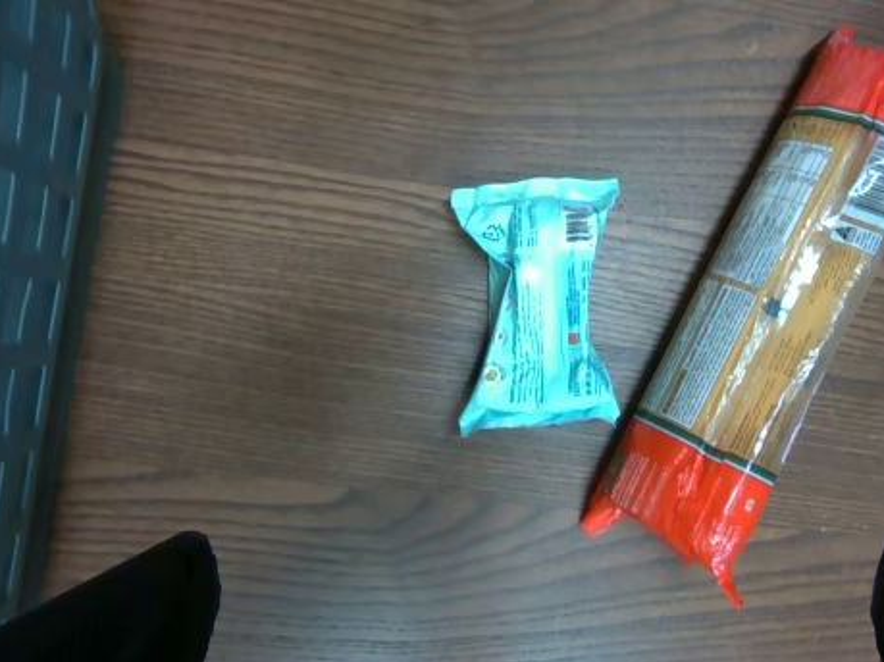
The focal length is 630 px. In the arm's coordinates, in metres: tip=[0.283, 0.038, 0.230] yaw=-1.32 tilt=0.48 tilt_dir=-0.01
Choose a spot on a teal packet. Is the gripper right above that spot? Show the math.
Teal packet: at (530, 220)
Where the gripper would land: (477, 419)
Error right in the image ≈ 0.025 m
Error up in the image ≈ 0.097 m
Image right, in the arm's axes = (cos(yaw), sin(yaw)) = (cos(-1.32), sin(-1.32)) = (0.248, -0.969)
Image up, in the arm's axes = (-sin(yaw), cos(yaw)) = (0.969, 0.248)
Move = error right × image right + error up × image up = 0.025 × (0.248, -0.969) + 0.097 × (0.969, 0.248) = (0.100, 0.000) m
Goal = tip + move = (0.283, 0.038) + (0.100, 0.000) = (0.383, 0.038) m
Length of the move = √(0.100² + 0.000²) = 0.100 m
Lined up (within 0.02 m)? 0.100 ≥ 0.02, so no
